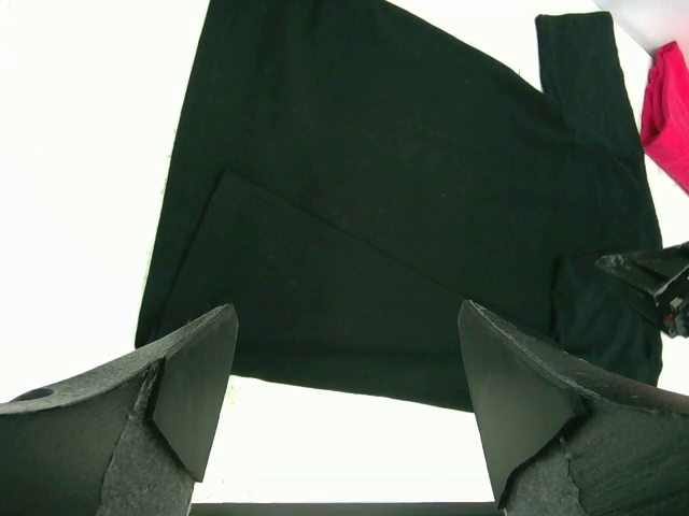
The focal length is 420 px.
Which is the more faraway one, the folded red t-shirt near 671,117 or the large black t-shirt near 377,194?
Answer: The folded red t-shirt
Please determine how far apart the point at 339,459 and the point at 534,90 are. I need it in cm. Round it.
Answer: About 48 centimetres
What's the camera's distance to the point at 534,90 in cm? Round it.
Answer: About 53 centimetres
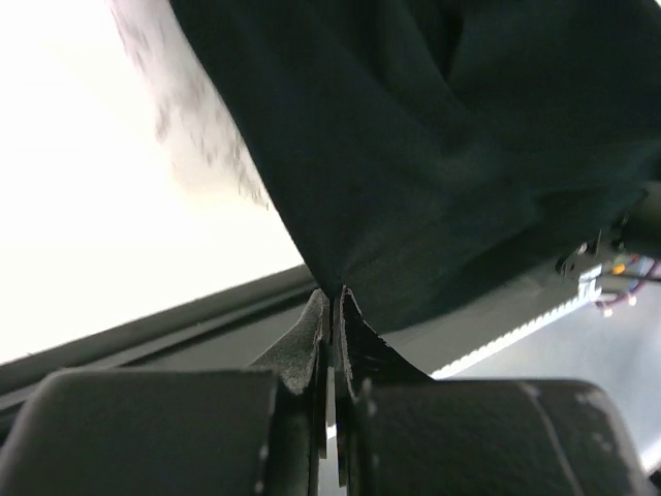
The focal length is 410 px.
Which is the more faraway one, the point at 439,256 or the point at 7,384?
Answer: The point at 439,256
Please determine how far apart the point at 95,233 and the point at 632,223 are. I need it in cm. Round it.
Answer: About 45 centimetres
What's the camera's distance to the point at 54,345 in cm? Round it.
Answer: About 21 centimetres
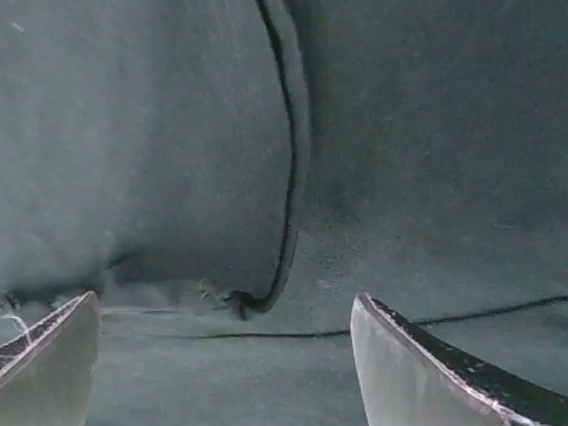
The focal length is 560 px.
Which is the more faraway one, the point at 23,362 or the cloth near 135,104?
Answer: The cloth near 135,104
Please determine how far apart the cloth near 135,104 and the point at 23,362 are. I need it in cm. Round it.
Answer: About 12 centimetres
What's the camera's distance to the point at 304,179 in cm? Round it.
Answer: About 18 centimetres
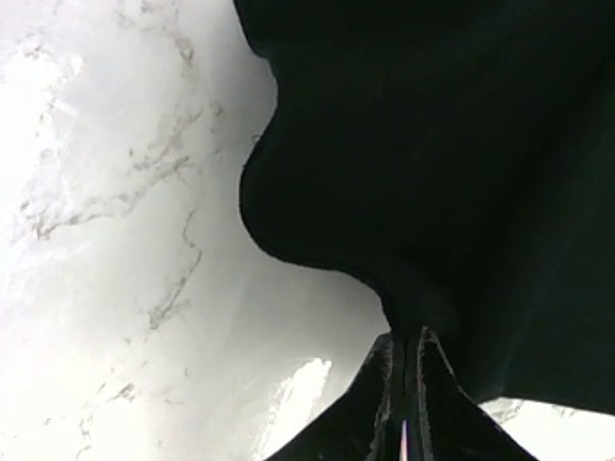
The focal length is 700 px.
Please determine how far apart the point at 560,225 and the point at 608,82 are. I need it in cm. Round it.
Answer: About 4 centimetres
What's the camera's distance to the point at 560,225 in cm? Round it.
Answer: About 18 centimetres
